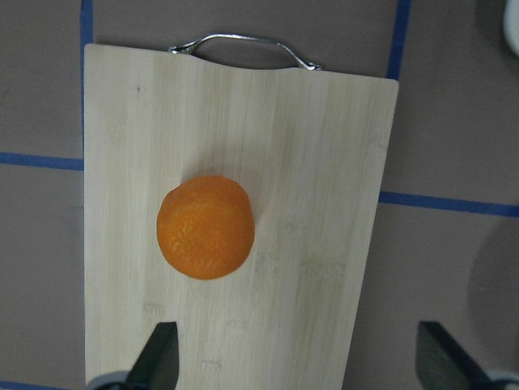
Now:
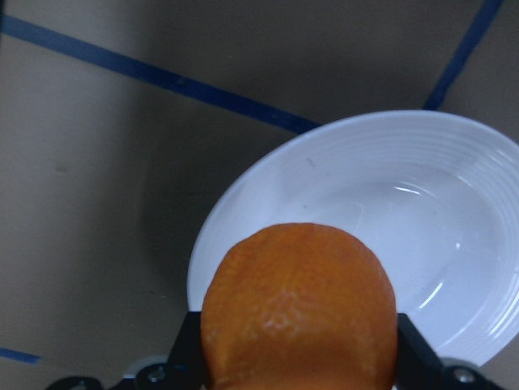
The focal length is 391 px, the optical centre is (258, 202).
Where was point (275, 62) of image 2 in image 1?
out of view
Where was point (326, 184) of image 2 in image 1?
out of view
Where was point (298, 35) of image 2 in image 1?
out of view
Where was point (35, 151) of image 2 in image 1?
[441, 278]
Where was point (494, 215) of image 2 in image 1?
out of view
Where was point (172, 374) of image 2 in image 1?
on the gripper
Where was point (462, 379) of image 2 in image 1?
on the gripper
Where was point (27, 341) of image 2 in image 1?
out of view
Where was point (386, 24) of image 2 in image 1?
out of view
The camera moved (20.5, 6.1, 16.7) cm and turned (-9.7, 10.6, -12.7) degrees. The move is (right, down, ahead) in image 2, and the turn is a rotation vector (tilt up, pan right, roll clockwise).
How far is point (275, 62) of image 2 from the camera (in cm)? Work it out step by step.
In image 1: out of view, so can't triangulate
Depth by eye ≈ 19.7 cm
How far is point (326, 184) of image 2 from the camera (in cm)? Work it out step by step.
In image 1: out of view, so can't triangulate
Depth by eye ≈ 21.3 cm
